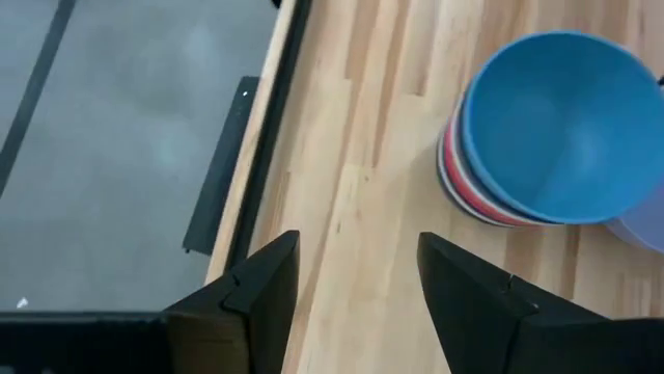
Query: State whether the blue bowl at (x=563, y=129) appears left or right of the gripper.
Result: right
Query: how far ahead along the gripper direction is the blue bowl
Measure in millimetres. Roughly is fine. Number only.
Result: 214
Query: by how far is the blue bowl above or below the gripper axis in the wrist cam image
Measure in millimetres. Roughly is fine. Number only. Positive means down.
Result: -3
